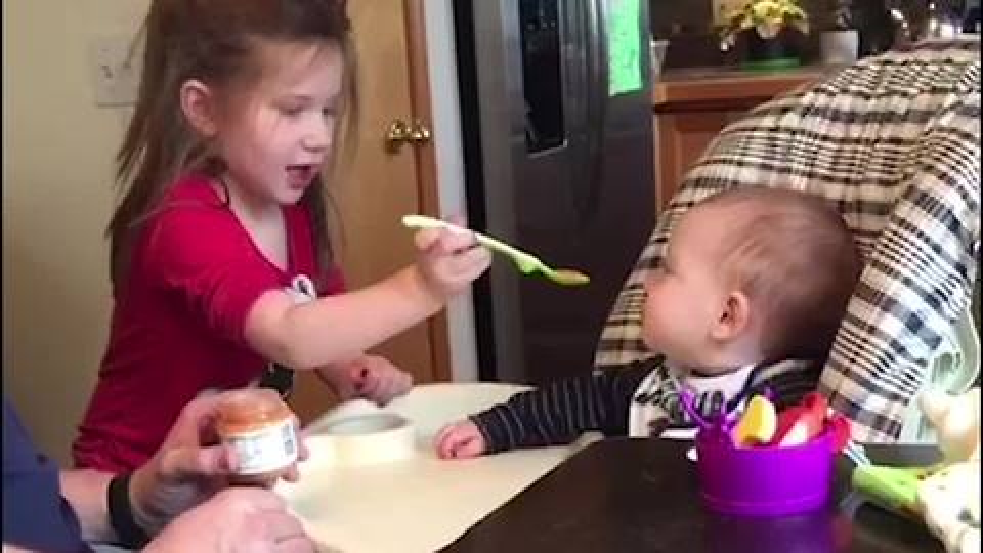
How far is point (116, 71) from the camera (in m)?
2.658
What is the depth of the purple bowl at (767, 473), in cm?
99.7
